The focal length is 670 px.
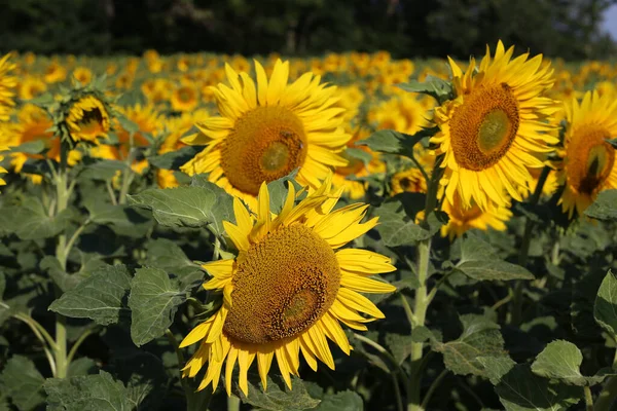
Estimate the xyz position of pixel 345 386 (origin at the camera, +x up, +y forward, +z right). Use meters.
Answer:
(-0.69, 2.54, 0.14)

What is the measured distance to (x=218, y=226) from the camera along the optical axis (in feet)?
4.77

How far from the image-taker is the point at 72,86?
2434 mm

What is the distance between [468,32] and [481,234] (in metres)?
32.4

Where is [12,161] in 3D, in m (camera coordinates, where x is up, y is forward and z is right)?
(0.19, 2.86, -1.26)

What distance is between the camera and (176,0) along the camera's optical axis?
102 ft

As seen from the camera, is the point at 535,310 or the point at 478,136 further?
the point at 535,310

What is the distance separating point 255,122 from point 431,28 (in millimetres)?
35745

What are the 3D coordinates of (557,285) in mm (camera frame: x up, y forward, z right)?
(-363, 3055, 1136)

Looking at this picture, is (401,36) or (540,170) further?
(401,36)

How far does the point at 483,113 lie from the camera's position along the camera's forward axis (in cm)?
190

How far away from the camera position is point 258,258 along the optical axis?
1.35 meters

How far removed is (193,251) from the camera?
271 centimetres

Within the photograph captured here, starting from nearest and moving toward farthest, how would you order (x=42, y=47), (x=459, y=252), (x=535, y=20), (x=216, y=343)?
(x=216, y=343), (x=459, y=252), (x=42, y=47), (x=535, y=20)

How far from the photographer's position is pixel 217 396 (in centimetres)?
233

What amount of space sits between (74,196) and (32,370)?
69.6 inches

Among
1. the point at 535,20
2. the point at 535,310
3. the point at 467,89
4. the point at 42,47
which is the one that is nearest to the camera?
the point at 467,89

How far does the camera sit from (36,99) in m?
2.40

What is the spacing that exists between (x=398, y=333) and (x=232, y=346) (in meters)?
0.91

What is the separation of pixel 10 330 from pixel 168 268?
4.61 ft

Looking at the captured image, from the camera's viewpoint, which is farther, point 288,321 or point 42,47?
point 42,47

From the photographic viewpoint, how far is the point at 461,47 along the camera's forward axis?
33.1 m

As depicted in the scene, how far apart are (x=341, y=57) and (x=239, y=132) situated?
9408mm
